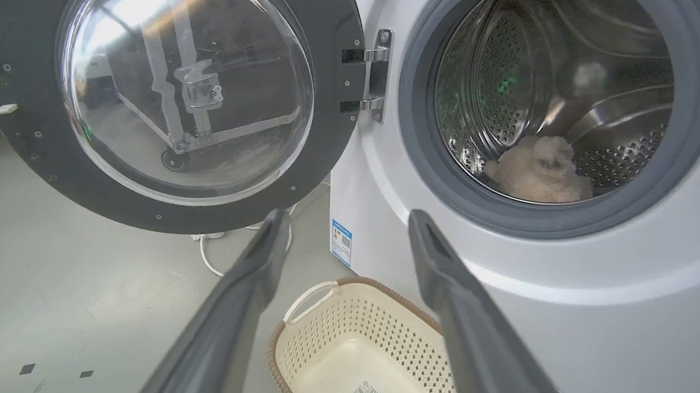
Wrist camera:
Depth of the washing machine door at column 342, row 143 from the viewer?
Approx. 50.3 cm.
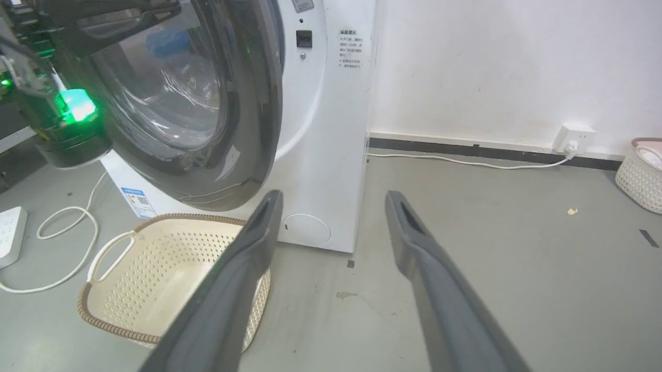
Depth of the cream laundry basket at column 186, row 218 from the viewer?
Approx. 54.7 cm.
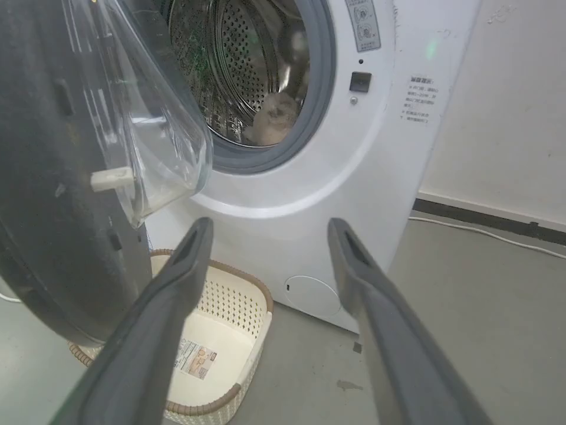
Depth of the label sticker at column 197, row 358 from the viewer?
Approx. 54.1 cm.
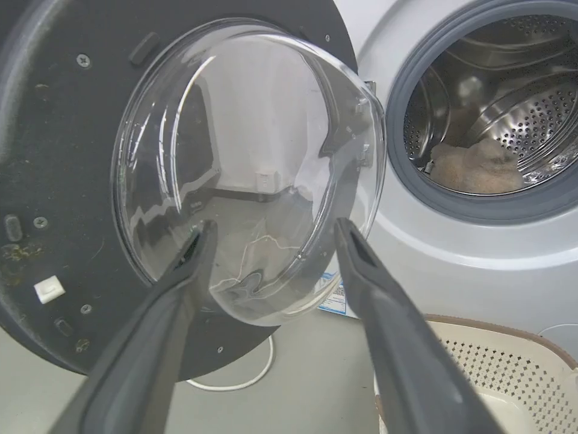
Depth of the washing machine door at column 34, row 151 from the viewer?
Approx. 17.4 cm.
